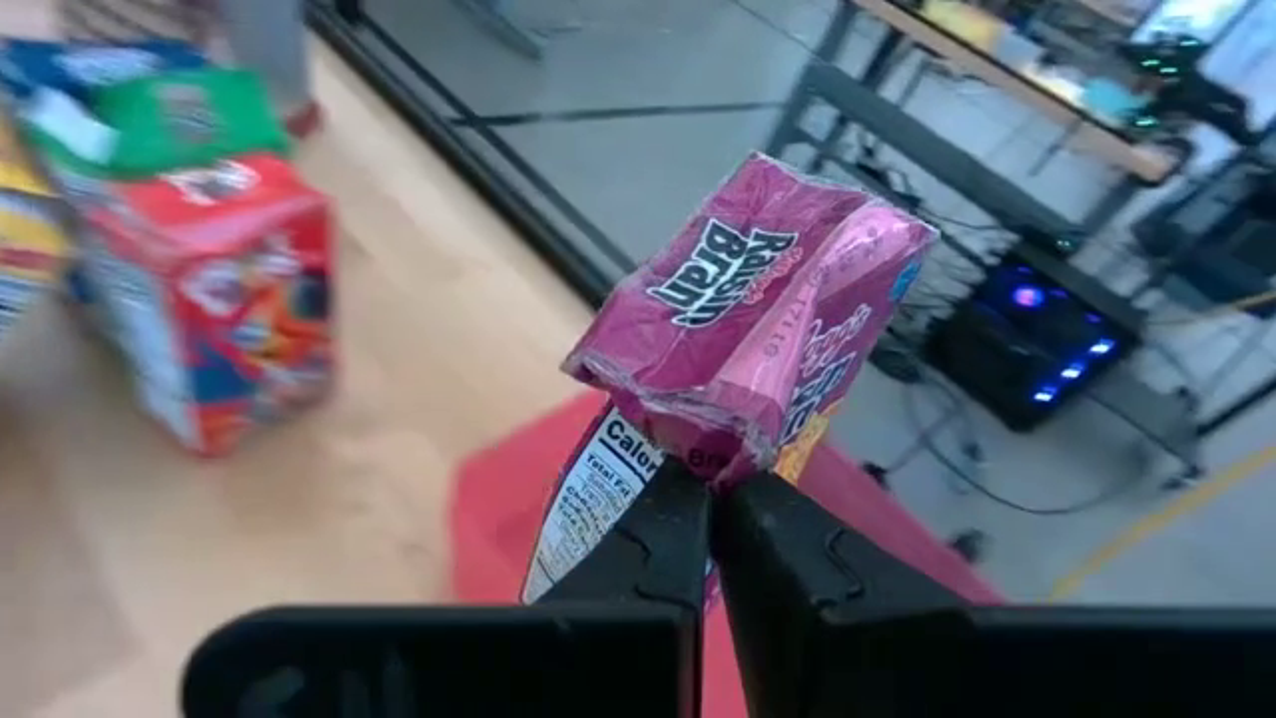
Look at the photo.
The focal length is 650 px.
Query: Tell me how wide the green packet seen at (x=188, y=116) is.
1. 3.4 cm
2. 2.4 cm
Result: 1. 3.4 cm
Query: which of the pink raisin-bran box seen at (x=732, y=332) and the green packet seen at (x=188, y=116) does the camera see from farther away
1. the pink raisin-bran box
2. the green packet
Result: 2. the green packet
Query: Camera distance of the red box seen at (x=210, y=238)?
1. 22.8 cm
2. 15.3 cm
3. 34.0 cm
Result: 1. 22.8 cm
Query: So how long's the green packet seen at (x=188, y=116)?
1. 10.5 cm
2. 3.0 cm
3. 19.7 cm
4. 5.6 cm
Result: 4. 5.6 cm
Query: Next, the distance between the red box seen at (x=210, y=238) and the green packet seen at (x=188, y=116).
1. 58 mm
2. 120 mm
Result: 1. 58 mm
